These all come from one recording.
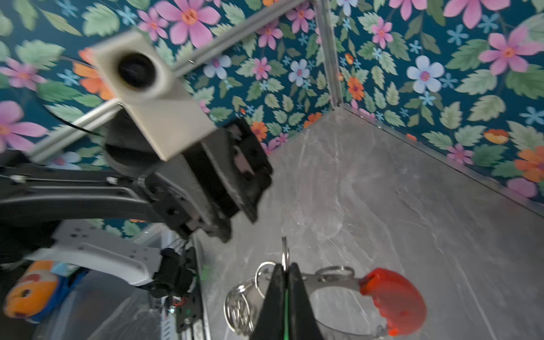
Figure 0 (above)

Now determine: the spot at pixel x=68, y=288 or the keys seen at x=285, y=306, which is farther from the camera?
spot at pixel x=68, y=288
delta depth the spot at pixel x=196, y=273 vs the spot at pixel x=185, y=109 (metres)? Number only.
0.400
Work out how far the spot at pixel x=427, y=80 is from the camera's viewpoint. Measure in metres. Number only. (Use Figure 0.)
0.469
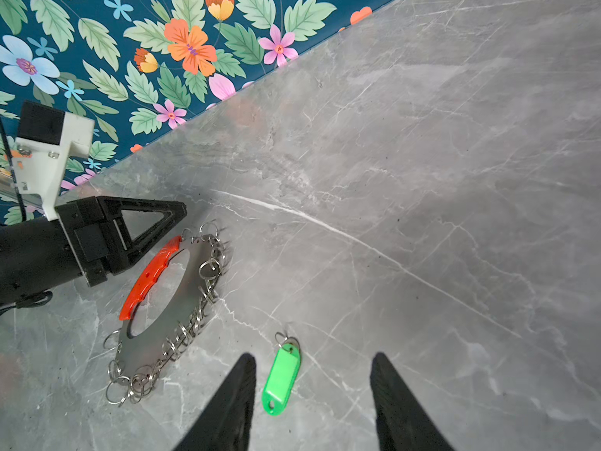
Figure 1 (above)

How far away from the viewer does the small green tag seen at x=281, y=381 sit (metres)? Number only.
0.207
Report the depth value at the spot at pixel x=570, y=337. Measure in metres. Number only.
0.140
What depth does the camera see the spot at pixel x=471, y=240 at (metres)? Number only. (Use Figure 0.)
0.387
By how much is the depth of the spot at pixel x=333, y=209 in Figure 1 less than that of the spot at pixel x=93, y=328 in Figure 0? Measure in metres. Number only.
0.307
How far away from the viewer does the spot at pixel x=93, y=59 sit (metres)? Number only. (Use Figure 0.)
0.110
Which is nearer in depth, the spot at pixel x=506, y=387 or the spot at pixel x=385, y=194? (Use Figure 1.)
spot at pixel x=506, y=387
